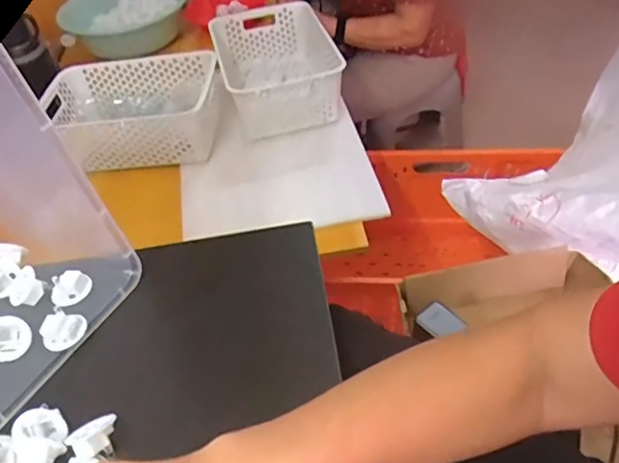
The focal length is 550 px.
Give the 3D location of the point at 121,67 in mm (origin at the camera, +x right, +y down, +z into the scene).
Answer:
(-356, -310, 1044)

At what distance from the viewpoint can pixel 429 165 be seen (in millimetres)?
1302

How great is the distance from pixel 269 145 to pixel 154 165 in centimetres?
20.7

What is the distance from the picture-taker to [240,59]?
116.8cm

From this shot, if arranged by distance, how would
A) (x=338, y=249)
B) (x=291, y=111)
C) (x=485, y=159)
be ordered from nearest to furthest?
1. (x=338, y=249)
2. (x=291, y=111)
3. (x=485, y=159)

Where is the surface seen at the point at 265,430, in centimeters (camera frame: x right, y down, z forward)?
(-2.3, 10.5, 29.0)

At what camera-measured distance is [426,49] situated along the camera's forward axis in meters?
1.310

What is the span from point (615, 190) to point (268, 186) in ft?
1.885

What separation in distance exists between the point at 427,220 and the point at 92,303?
3.528 feet

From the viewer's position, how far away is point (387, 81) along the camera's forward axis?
147.3 centimetres

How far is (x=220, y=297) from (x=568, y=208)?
61.2cm

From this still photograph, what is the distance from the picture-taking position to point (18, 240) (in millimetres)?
496

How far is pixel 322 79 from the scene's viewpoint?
0.918 metres

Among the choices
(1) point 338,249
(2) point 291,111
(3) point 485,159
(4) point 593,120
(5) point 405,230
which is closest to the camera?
(1) point 338,249

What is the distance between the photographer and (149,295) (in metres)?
0.525

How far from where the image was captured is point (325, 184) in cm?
89.3

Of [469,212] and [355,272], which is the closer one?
[469,212]

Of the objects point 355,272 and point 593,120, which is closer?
point 593,120

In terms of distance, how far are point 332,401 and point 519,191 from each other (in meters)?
0.723

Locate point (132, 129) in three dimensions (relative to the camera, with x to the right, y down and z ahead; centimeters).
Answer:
(-29.5, -17.0, 92.2)

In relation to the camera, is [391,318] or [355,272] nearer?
[391,318]

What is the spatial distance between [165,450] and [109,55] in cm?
98.5

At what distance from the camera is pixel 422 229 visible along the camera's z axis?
1429mm
